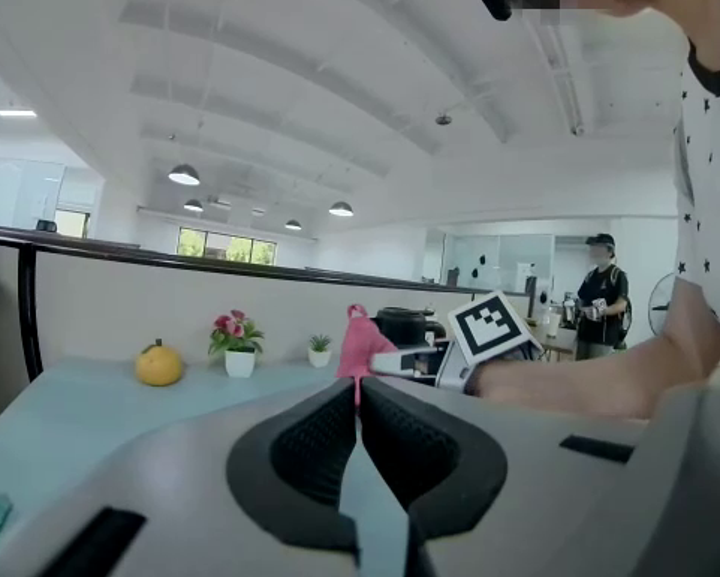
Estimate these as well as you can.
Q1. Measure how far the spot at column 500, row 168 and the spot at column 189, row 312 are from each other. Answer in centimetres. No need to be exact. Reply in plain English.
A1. Approximately 440 centimetres.

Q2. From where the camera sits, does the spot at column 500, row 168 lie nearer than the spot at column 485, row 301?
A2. No.

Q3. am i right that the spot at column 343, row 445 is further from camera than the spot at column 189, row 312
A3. No.

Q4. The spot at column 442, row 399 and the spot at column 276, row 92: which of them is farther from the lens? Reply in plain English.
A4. The spot at column 276, row 92 is further.

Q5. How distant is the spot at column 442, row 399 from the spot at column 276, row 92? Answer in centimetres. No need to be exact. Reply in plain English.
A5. Just about 419 centimetres.

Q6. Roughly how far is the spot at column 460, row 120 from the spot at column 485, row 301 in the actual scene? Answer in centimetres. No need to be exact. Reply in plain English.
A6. Around 408 centimetres.

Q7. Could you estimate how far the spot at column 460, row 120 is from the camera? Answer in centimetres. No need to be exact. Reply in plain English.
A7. About 290 centimetres from the camera.

